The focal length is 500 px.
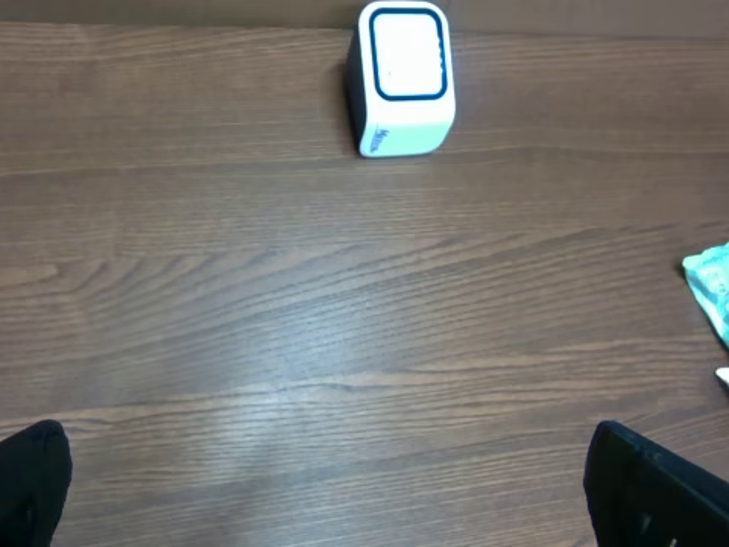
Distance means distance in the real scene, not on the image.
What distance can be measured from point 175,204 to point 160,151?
0.185ft

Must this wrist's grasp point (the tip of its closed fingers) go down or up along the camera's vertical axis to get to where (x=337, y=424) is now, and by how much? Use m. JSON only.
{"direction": "down", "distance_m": 0.094}

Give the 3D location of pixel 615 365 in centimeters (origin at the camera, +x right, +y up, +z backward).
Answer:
(24.6, -9.1, -50.7)

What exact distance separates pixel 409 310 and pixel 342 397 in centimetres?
10.2

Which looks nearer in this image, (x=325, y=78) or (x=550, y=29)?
(x=325, y=78)

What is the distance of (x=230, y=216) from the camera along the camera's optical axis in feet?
1.47

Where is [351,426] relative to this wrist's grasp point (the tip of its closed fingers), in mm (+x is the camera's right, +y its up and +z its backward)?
(-2, -96, -325)

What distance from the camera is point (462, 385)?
0.46 meters

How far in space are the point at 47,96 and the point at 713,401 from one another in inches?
28.15

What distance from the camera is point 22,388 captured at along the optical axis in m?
0.36

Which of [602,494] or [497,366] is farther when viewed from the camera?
[497,366]

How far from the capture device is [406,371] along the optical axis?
1.468 ft

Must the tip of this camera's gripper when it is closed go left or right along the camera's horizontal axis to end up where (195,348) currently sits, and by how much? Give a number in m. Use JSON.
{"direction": "left", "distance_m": 0.133}

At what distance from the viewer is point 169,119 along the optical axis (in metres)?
0.46

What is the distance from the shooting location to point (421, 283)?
1.568 feet

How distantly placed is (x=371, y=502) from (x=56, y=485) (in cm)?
35.8

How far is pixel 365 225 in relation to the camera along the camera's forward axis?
0.48 meters

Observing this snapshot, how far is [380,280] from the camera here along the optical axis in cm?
46.8

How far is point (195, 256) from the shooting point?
16.82 inches

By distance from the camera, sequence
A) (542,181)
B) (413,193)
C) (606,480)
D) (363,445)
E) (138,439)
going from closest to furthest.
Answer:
(606,480), (138,439), (363,445), (413,193), (542,181)

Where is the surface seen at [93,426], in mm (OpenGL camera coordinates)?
(-212, -120, -366)

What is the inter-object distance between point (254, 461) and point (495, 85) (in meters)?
0.47

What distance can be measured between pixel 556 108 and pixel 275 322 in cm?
41.4

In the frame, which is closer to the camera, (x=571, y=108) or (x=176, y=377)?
(x=176, y=377)

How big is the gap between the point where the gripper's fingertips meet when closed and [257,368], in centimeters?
33.2

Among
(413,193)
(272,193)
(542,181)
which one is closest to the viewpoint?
(272,193)

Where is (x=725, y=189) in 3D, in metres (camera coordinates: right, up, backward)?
(0.426, 0.100, -0.621)
